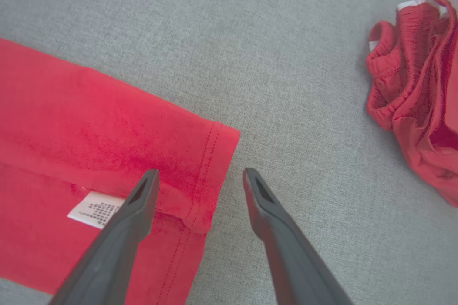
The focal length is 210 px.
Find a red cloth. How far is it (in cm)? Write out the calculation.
Pixel: (46, 130)
Endpoints: (17, 282), (88, 68)
Apparent size = √((88 - 17)² + (282 - 68)²) = 225 px
Real size ≈ 15.3 cm
Depth = focal length × real size / apparent size = 210 × 15.3 / 225 = 14.3 cm
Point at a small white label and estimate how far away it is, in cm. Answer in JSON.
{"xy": [95, 210], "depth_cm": 12.1}
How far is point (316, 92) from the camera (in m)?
0.187
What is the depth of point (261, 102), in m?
0.176
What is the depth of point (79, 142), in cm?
14.7
